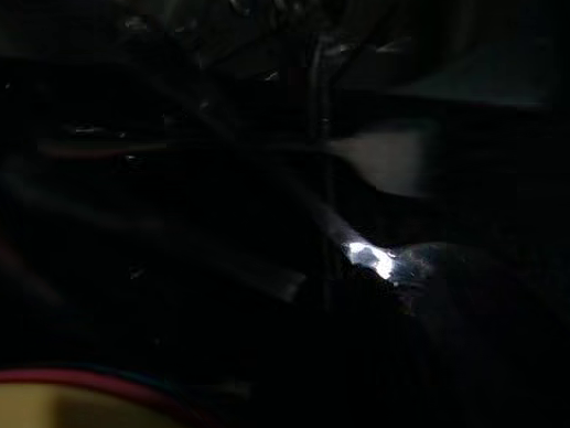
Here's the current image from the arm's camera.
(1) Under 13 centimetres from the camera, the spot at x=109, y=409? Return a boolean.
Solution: true
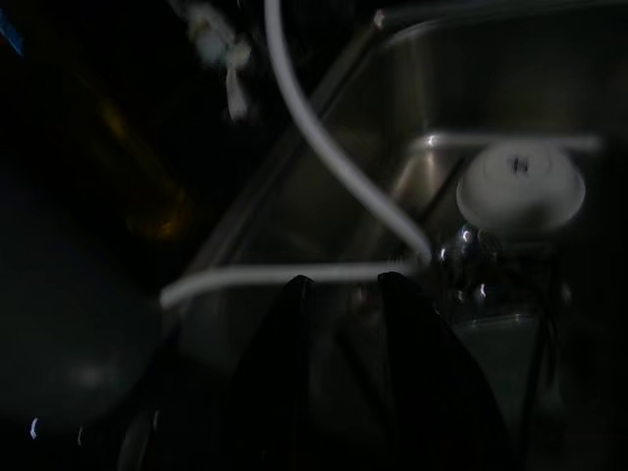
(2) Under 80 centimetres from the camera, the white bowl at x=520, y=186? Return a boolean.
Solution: true
